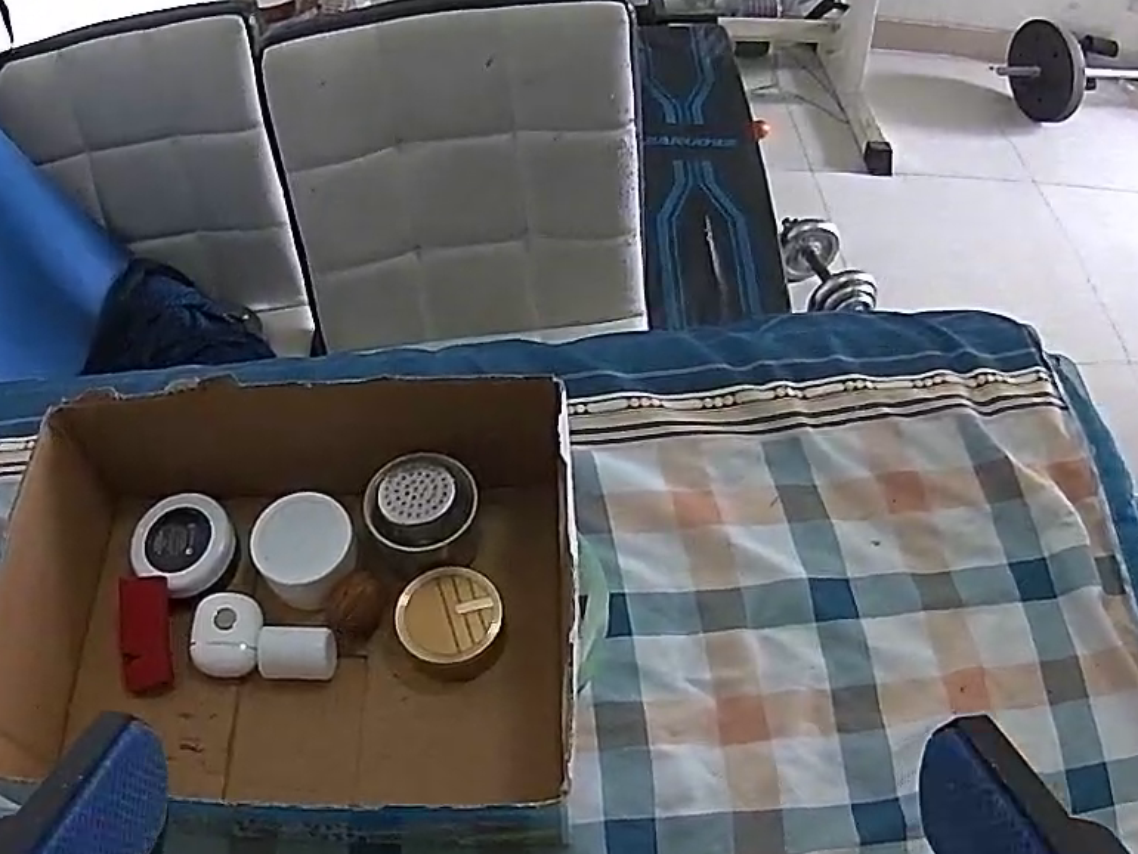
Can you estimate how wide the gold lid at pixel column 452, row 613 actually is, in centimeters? 6.2
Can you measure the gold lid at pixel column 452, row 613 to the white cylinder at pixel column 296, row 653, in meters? 0.096
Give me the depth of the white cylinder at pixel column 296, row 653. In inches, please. 20.2
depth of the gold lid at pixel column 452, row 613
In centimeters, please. 51.3
